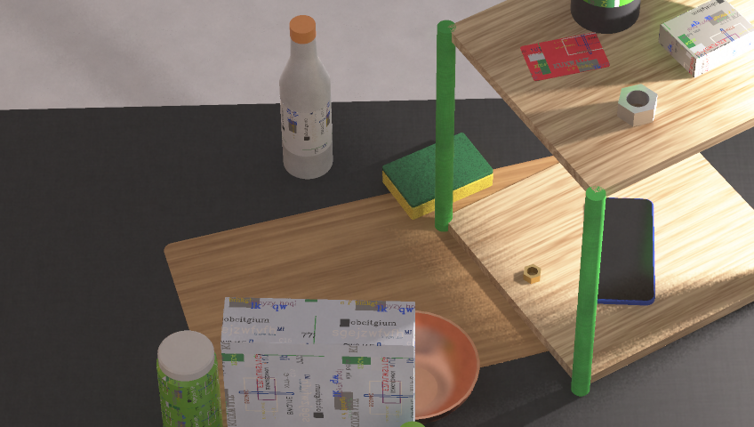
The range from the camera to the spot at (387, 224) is 10ft.
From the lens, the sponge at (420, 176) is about 10ft away.
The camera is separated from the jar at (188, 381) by 9ft.
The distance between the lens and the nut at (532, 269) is 10ft.
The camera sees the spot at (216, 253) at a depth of 10ft.
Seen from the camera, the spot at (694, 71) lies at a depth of 9ft.
